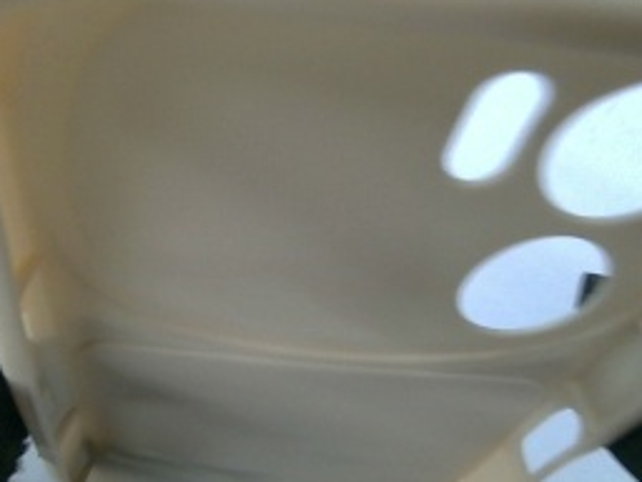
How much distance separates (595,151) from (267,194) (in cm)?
21.7

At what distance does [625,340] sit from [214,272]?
54 mm

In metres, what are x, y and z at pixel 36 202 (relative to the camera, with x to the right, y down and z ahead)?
(-0.032, -0.004, 0.059)

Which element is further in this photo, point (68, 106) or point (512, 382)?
point (512, 382)

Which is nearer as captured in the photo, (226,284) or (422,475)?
(226,284)

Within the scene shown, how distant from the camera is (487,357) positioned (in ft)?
0.265

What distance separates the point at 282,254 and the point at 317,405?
0.032 metres

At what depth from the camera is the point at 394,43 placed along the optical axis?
50 mm

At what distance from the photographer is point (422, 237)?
0.066 metres

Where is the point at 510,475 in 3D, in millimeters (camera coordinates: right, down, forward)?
(31, 39, 94)

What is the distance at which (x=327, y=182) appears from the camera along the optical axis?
0.061 meters

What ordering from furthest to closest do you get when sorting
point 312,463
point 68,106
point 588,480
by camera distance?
point 588,480 → point 312,463 → point 68,106

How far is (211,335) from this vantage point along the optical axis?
0.077 meters

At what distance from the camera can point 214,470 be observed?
102 mm

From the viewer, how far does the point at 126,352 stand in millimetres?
78

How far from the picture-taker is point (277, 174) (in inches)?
2.36

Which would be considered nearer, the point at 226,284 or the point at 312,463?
the point at 226,284

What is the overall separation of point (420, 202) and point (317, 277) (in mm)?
16

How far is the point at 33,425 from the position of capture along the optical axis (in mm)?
74

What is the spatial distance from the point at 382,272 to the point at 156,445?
56mm

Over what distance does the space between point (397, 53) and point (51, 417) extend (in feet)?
0.226

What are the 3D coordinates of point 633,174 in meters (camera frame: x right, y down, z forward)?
(0.121, -0.026, 0.229)

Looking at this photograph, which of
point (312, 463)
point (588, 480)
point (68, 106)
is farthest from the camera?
point (588, 480)
